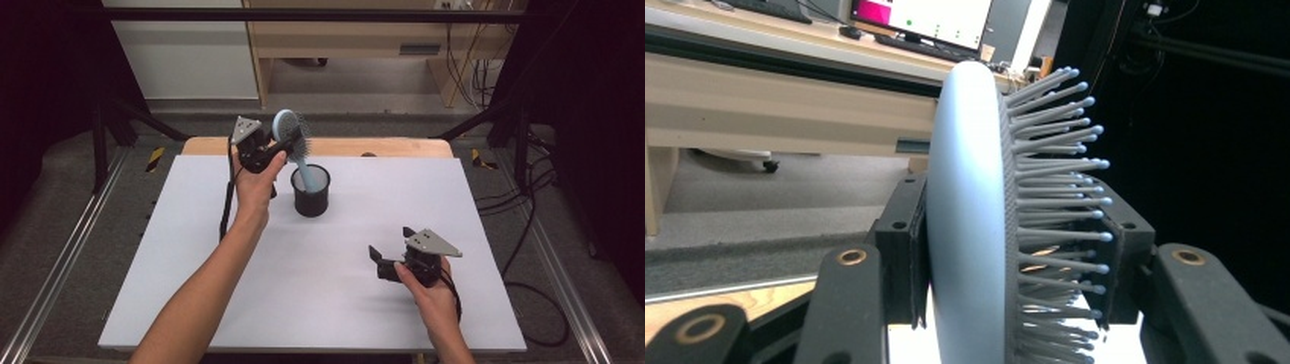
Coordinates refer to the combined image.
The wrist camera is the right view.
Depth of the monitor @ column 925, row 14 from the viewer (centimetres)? Roughly 152.0 cm from the viewpoint.
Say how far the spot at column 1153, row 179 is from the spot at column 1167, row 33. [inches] Around 20.5 in, point to point.
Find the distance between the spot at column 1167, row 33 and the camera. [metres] Maybe 1.192 m.
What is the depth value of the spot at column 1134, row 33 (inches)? Maybe 48.0 in.
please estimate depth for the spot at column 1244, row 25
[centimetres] Roughly 100.7 cm.
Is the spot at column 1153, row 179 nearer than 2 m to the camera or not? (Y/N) Y
